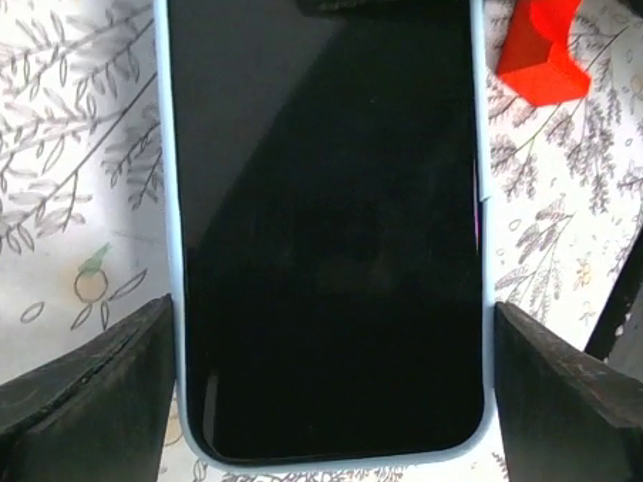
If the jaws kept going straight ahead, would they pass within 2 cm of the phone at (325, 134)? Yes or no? No
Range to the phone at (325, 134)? 14.1 cm
